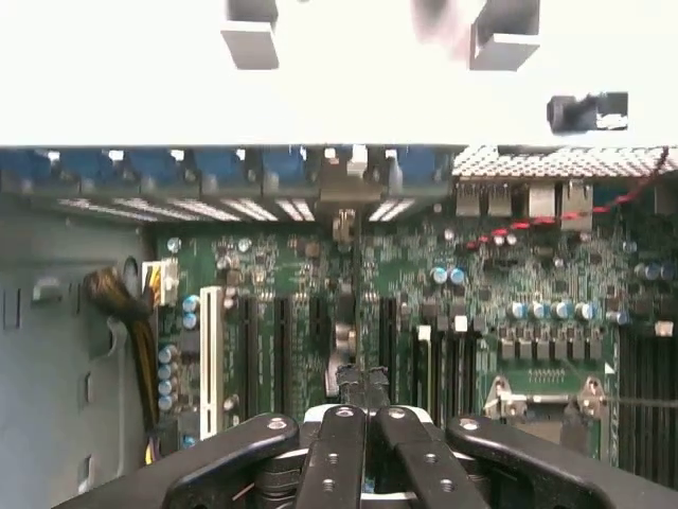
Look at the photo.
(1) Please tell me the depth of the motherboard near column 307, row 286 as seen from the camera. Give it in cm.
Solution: 24.6cm
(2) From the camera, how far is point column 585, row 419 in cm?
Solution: 24.4cm
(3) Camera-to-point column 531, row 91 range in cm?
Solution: 9.7cm
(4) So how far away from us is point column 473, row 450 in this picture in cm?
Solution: 9.8cm
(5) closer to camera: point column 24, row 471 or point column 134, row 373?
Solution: point column 24, row 471
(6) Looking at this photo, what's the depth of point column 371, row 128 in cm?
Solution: 9.6cm
